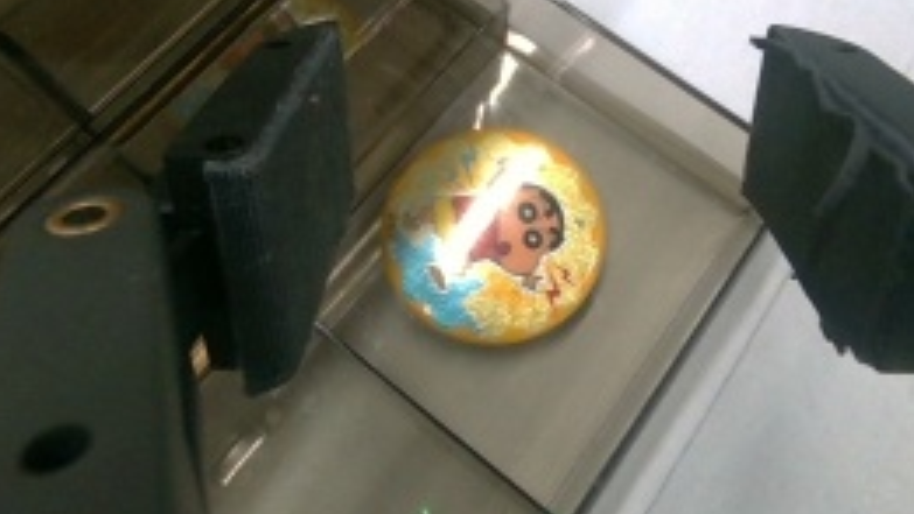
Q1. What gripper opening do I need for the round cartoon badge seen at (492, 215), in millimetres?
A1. About 43 millimetres across.

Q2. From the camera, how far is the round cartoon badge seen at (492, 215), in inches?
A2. It's roughly 5.9 inches from the lens.

